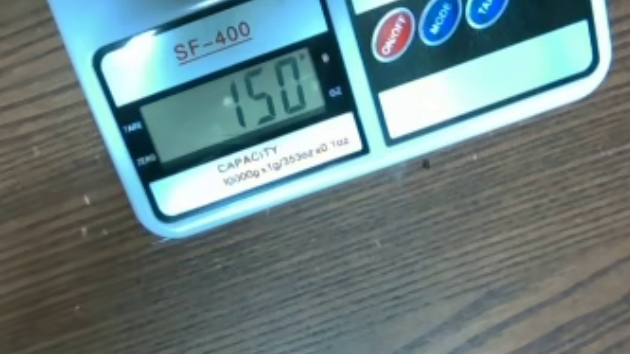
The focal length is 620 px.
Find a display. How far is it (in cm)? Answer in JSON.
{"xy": [263, 95], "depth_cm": 18.1}
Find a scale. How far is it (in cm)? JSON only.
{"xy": [322, 35], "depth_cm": 17.7}
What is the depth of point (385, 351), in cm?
21.6
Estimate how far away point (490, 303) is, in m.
0.214
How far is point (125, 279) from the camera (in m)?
0.209
